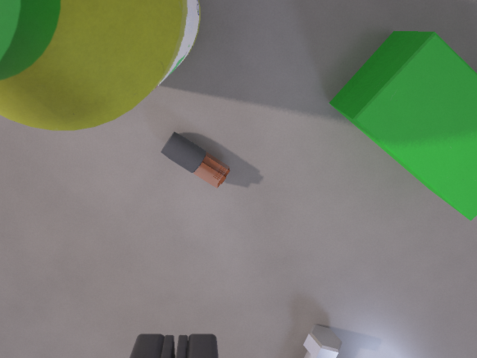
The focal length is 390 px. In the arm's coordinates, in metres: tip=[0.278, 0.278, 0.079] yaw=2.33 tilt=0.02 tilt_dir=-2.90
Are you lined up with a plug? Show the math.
Plug: at (195, 160)
Going straight down, the gripper lands at: (200, 166)
Error right in the image ≈ -0.002 m
Error up in the image ≈ 0.003 m
Image right, in the arm's axes = (cos(yaw), sin(yaw)) = (cos(2.33), sin(2.33)) = (-0.688, 0.725)
Image up, in the arm's axes = (-sin(yaw), cos(yaw)) = (-0.725, -0.688)
Move = error right * image right + error up * image up = -0.002 * (-0.688, 0.725) + 0.003 * (-0.725, -0.688) = (-0.001, -0.004) m
Goal = tip + move = (0.278, 0.278) + (-0.001, -0.004) = (0.277, 0.274) m
Distance to move = sqrt((-0.001)^2 + (-0.004)^2) = 0.004 m
Lined up (within 0.02 m)? 0.004 < 0.02, so yes
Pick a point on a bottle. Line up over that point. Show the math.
Bottle: at (88, 44)
Going straight down, the gripper lands at: (200, 166)
Error right in the image ≈ -0.014 m
Error up in the image ≈ 0.063 m
Image right, in the arm's axes = (cos(yaw), sin(yaw)) = (cos(2.33), sin(2.33)) = (-0.688, 0.725)
Image up, in the arm's axes = (-sin(yaw), cos(yaw)) = (-0.725, -0.688)
Move = error right * image right + error up * image up = -0.014 * (-0.688, 0.725) + 0.063 * (-0.725, -0.688) = (-0.036, -0.053) m
Goal = tip + move = (0.278, 0.278) + (-0.036, -0.053) = (0.242, 0.225) m
Distance to move = sqrt((-0.036)^2 + (-0.053)^2) = 0.064 m
Already lined up (within 0.02 m)? 0.064 >= 0.02, so no
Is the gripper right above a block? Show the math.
Block: at (420, 112)
Going straight down, the gripper lands at: (200, 166)
Error right in the image ≈ 0.092 m
Error up in the image ≈ 0.031 m
Image right, in the arm's axes = (cos(yaw), sin(yaw)) = (cos(2.33), sin(2.33)) = (-0.688, 0.725)
Image up, in the arm's axes = (-sin(yaw), cos(yaw)) = (-0.725, -0.688)
Move = error right * image right + error up * image up = 0.092 * (-0.688, 0.725) + 0.031 * (-0.725, -0.688) = (-0.086, 0.045) m
Goal = tip + move = (0.278, 0.278) + (-0.086, 0.045) = (0.192, 0.323) m
Distance to move = sqrt((-0.086)^2 + 0.045^2) = 0.097 m
Lined up (within 0.02 m)? 0.097 >= 0.02, so no
